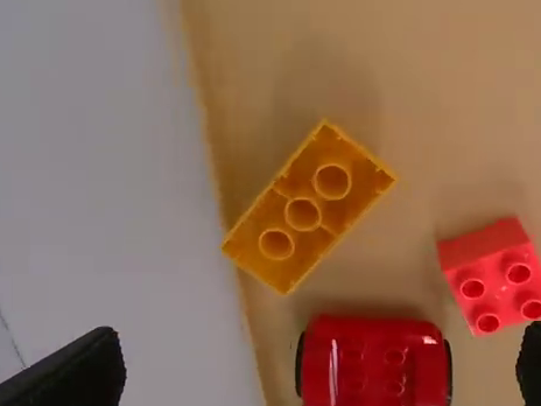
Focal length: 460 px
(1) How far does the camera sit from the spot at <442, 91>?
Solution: 15.5 centimetres
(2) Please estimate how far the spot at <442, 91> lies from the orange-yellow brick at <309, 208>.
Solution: 6.3 centimetres
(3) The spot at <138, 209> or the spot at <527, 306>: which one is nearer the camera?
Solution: the spot at <527, 306>
